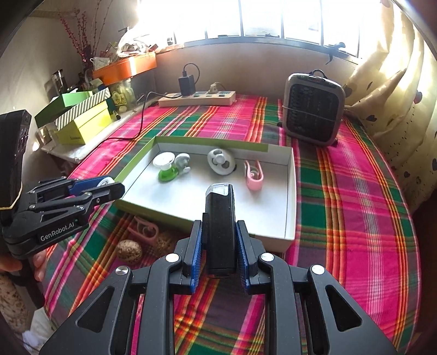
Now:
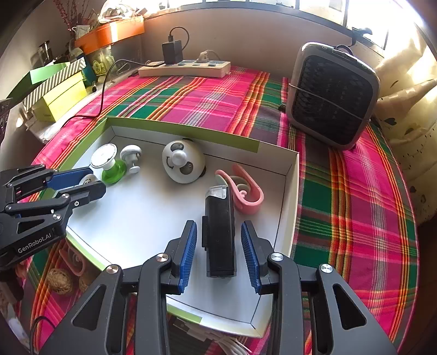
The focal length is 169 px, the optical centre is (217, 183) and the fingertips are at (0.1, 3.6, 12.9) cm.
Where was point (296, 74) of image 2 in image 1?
[286, 98]
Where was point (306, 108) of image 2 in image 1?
[295, 121]
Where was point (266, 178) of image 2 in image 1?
[274, 168]
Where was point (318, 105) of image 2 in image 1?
[303, 117]
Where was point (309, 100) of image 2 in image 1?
[297, 115]
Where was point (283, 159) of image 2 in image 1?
[284, 154]
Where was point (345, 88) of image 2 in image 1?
[320, 102]
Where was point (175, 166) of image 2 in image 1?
[218, 164]
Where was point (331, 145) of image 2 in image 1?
[317, 144]
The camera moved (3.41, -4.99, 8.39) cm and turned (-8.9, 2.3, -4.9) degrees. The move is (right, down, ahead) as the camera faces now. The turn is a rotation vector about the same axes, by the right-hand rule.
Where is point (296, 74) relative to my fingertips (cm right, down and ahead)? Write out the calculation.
In image 1: (286, 98)
Lens distortion: too large to triangulate
Depth by eye ~ 16.2 cm
Right of the camera ~ 10.0 cm
Down from the camera ~ -13.7 cm
From the fingertips = (right, down, depth) - fingertips = (10.0, -13.7, 16.2) - (0.1, 3.6, 12.9) = (9.9, -17.3, 3.3) cm
Between the fingers? no
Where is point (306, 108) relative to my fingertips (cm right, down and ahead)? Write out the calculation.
In image 1: (295, 121)
Lens distortion: too large to triangulate
Depth by eye ~ 18.0 cm
Right of the camera ~ 11.5 cm
Down from the camera ~ -9.6 cm
From the fingertips = (right, down, depth) - fingertips = (11.5, -9.6, 18.0) - (0.1, 3.6, 12.9) = (11.4, -13.2, 5.1) cm
Between the fingers? no
